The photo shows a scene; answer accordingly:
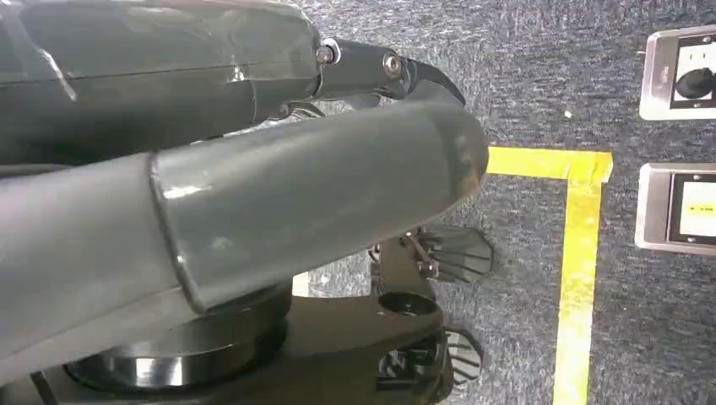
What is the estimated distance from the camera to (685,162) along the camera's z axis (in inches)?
18.83

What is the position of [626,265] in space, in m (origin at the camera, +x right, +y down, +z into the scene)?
(0.379, 0.089, 0.517)

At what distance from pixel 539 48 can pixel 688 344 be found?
0.471 metres

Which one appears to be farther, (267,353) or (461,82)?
(461,82)

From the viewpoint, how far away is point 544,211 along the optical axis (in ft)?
1.862

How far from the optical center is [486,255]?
2.020 ft

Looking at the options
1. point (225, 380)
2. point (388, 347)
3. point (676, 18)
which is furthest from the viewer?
point (676, 18)

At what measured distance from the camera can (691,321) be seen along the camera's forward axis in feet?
1.594

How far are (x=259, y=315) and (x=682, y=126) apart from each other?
1.922ft

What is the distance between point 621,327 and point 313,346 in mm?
528

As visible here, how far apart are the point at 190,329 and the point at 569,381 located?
615 mm

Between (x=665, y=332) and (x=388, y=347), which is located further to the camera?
(x=665, y=332)

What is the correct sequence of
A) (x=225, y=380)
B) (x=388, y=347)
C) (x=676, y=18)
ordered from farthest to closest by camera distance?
(x=676, y=18) → (x=388, y=347) → (x=225, y=380)

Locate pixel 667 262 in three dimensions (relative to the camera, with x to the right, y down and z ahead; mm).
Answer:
(419, 82, 494)

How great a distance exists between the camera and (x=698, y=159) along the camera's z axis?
472mm

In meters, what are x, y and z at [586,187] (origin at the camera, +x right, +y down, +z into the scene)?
(0.332, -0.024, 0.536)

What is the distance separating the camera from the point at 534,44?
0.560 meters

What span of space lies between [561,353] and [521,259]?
158mm

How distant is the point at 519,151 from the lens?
58.0 centimetres

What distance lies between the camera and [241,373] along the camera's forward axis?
0.176 meters

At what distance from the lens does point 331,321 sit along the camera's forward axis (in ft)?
0.794

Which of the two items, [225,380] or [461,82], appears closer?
[225,380]

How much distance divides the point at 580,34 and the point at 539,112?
122 mm
